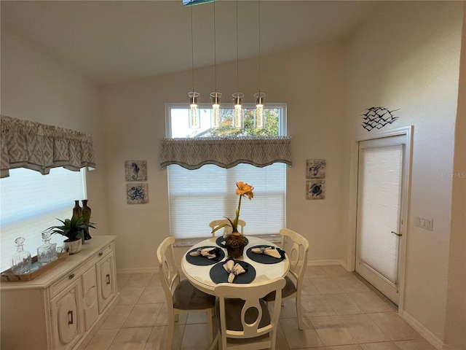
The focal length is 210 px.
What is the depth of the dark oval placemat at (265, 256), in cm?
201.6
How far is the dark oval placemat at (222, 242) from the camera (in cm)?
243.6
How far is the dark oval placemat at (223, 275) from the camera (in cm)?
172.1
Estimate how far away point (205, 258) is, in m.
1.985
